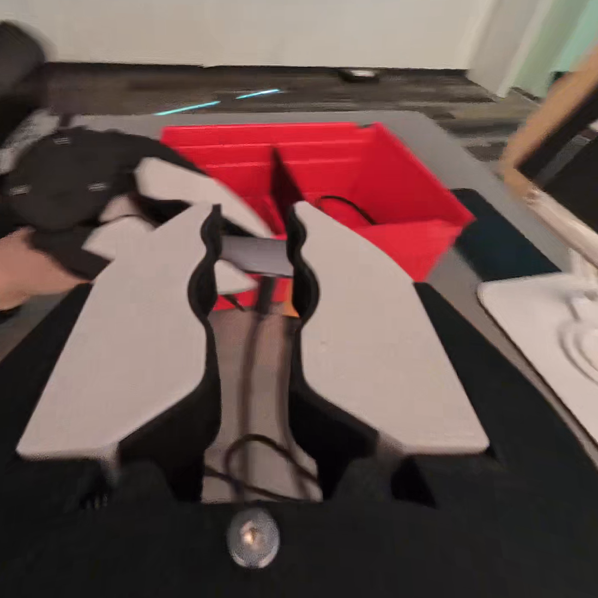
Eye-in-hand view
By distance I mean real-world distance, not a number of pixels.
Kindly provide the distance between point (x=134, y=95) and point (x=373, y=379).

2.73 meters

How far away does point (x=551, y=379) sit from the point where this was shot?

0.45 meters

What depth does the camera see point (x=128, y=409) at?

0.07 meters

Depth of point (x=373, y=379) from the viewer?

0.08 meters

